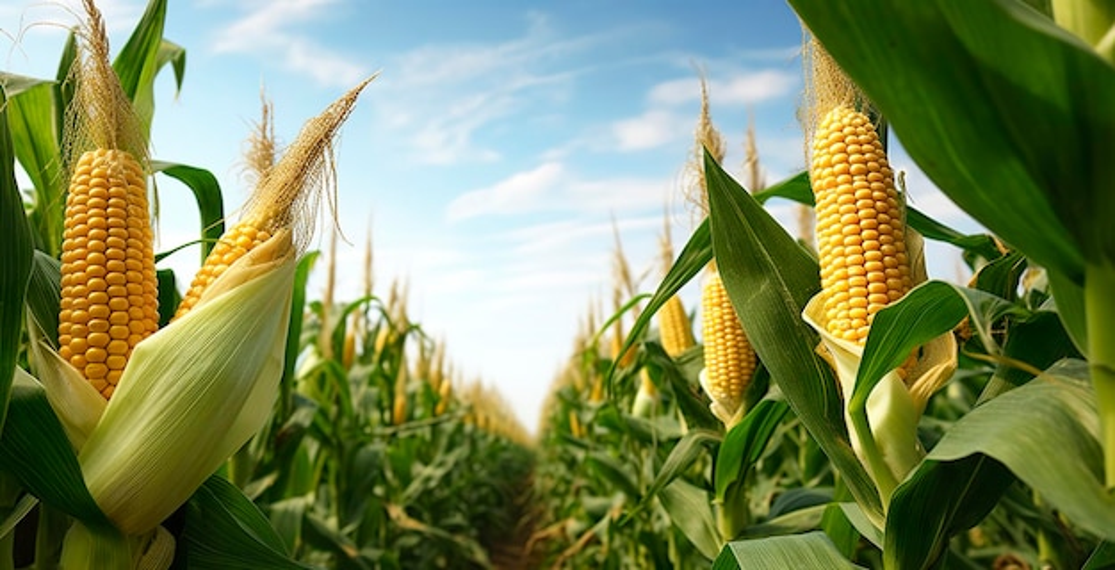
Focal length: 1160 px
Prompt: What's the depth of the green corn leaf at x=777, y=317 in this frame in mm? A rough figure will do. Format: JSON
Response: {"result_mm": 731}

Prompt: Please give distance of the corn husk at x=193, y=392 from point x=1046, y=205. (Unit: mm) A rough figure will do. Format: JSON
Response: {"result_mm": 463}

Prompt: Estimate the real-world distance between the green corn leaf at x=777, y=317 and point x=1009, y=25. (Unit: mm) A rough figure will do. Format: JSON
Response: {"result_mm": 292}

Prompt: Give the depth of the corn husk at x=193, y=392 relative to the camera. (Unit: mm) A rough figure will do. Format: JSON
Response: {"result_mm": 666}

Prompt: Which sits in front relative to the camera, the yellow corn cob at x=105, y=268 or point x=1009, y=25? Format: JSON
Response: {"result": "point x=1009, y=25"}

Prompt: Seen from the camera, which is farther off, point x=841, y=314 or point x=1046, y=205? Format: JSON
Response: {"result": "point x=841, y=314"}

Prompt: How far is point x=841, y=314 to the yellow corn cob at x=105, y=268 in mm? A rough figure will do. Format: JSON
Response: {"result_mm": 434}

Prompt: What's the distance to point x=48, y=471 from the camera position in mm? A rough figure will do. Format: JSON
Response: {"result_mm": 634}

